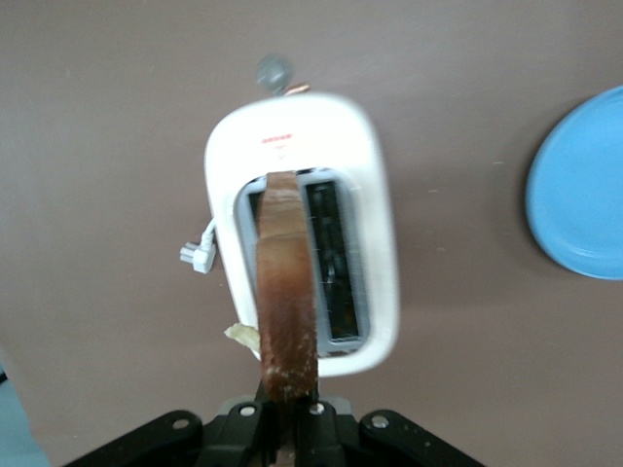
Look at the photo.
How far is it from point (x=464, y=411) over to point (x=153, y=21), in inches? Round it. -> 23
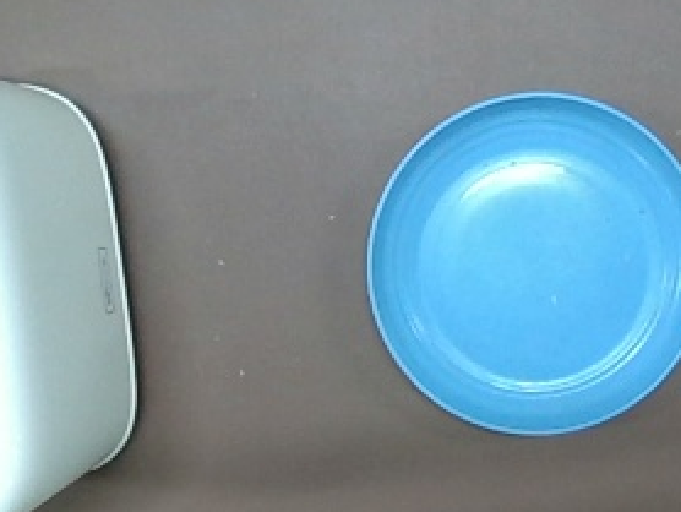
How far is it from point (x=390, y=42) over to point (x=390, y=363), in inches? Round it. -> 8
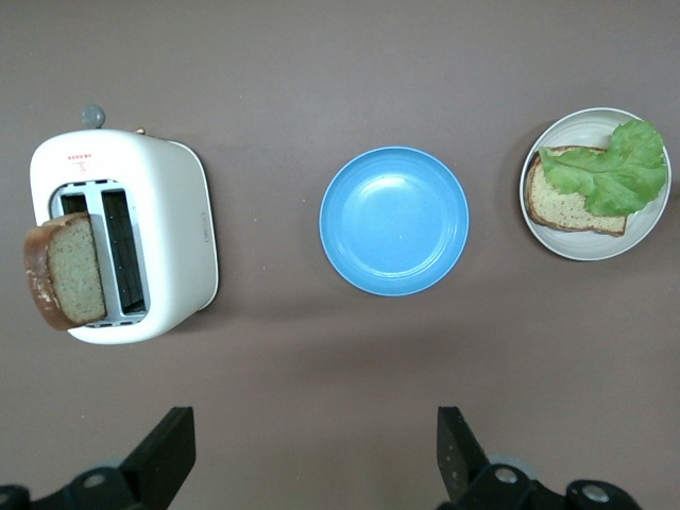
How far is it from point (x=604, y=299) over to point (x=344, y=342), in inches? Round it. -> 15
